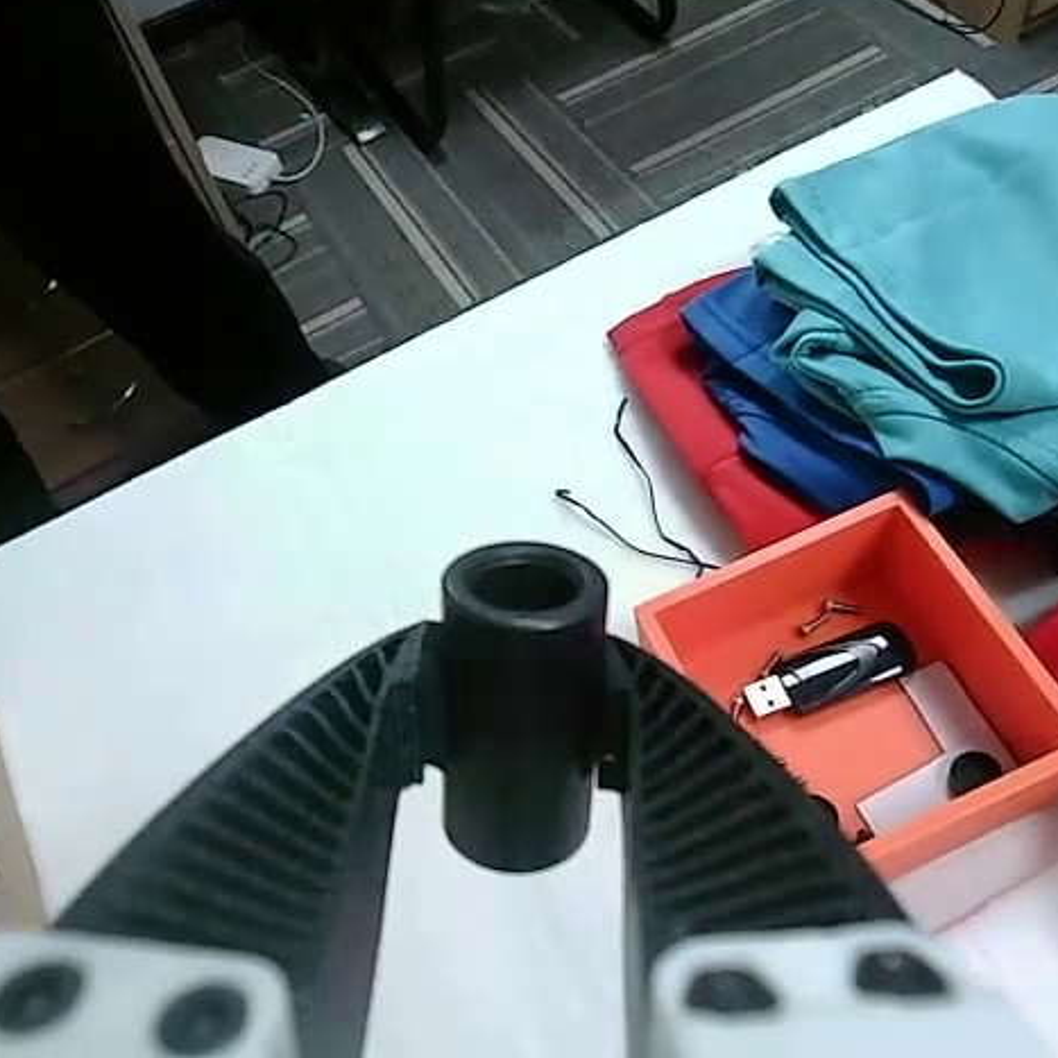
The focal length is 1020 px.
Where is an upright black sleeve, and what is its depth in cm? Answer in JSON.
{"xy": [524, 730], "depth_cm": 12.8}
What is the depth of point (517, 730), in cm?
12.8
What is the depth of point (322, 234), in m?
1.493
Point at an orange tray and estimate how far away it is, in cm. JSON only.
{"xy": [963, 621], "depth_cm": 32.4}
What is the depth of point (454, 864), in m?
0.344
